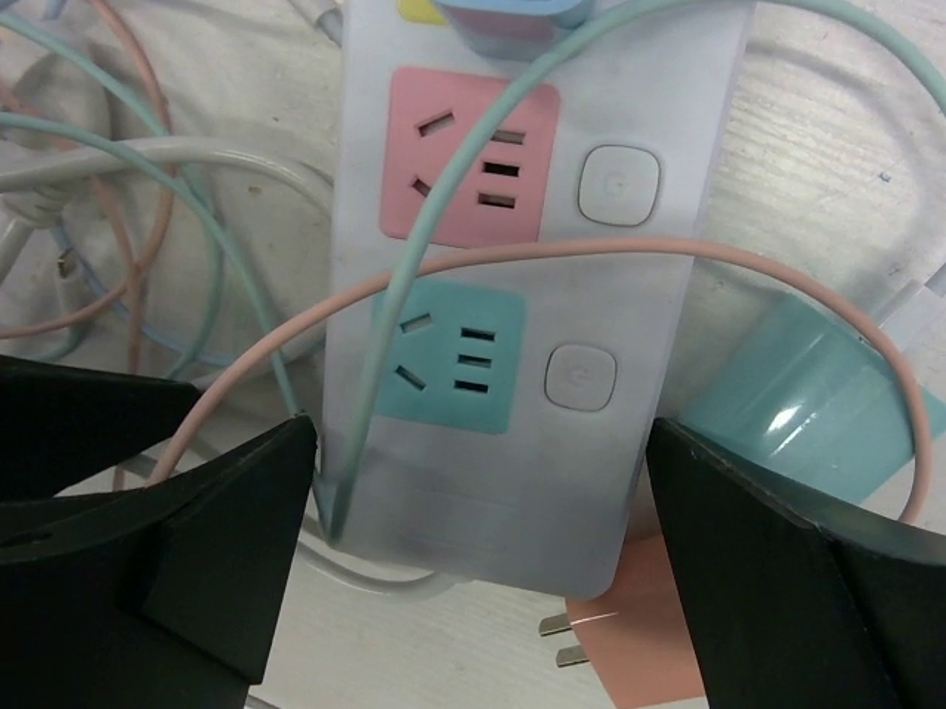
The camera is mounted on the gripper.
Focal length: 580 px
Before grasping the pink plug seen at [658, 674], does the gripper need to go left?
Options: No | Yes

No

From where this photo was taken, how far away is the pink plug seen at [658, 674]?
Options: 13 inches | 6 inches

6 inches

